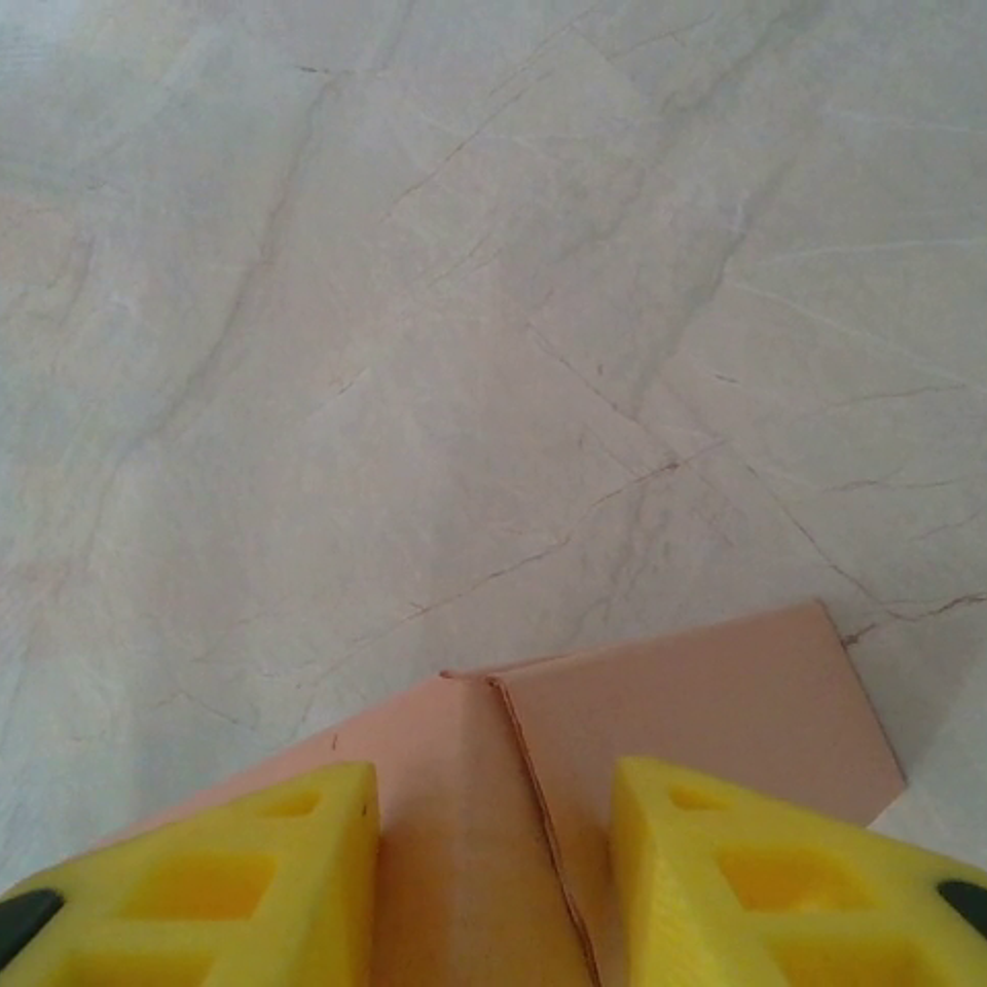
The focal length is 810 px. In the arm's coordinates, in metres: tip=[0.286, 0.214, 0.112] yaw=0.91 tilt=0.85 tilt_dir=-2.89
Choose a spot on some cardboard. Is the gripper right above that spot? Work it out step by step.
Cardboard: pixel (494, 759)
Spot straight below the gripper: (494, 801)
Error right in the image ≈ 0.001 m
Error up in the image ≈ 0.005 m
Image right, in the arm's axes = (cos(yaw), sin(yaw)) = (cos(0.91), sin(0.91)) = (0.614, 0.790)
Image up, in the arm's axes = (-sin(yaw), cos(yaw)) = (-0.790, 0.614)
Move = error right × image right + error up × image up = 0.001 × (0.614, 0.790) + 0.005 × (-0.790, 0.614) = (-0.003, 0.004) m
Target = tip + move = (0.286, 0.214) + (-0.003, 0.004) = (0.283, 0.218) m
Distance to move = √((-0.003)² + 0.004²) = 0.005 m
Lined up (within 0.02 m)? 0.005 < 0.02, so yes
